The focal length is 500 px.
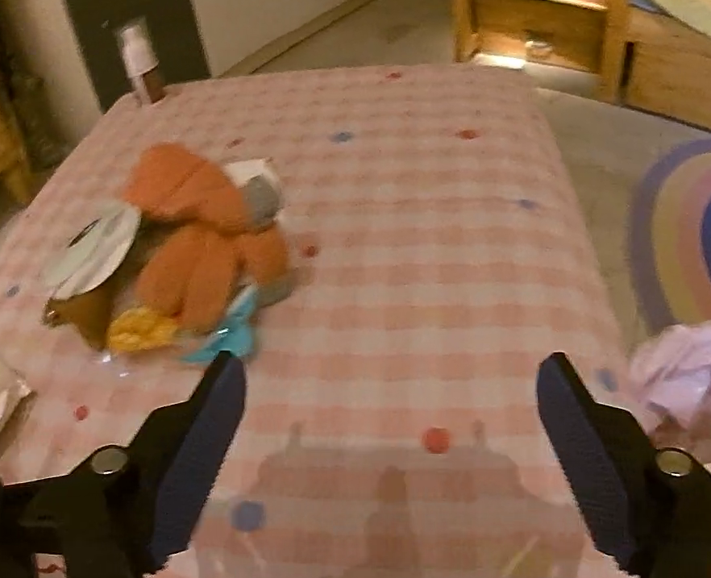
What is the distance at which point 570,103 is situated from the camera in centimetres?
116.5

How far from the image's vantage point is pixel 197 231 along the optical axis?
0.913 ft

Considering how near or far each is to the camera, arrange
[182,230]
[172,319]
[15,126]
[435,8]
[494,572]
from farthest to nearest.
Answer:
[435,8] > [15,126] > [182,230] > [172,319] > [494,572]

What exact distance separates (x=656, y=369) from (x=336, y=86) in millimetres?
390

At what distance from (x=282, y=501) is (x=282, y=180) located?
227 millimetres

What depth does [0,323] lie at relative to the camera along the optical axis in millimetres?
289

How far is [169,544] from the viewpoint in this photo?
2.74 inches

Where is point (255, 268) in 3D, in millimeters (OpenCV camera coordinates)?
(-52, -10, 256)

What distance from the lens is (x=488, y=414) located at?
0.708ft

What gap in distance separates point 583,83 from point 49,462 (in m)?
1.46

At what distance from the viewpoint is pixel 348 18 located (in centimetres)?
174.9

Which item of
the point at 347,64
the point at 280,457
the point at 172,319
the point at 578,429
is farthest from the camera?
the point at 347,64

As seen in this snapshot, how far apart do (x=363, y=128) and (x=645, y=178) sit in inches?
32.95

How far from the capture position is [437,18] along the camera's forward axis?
165.9cm

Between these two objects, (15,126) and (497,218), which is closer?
(497,218)

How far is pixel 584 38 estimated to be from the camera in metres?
1.18

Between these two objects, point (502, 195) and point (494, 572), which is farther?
point (502, 195)

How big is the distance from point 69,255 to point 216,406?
0.782ft

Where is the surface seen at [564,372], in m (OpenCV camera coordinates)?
(0.044, 0.019, 0.099)

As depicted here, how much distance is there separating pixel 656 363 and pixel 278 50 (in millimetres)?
1551

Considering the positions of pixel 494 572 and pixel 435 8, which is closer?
pixel 494 572

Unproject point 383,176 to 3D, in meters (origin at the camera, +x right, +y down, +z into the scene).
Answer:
(0.019, -0.078, 0.342)

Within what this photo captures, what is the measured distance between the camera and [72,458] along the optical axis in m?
0.22
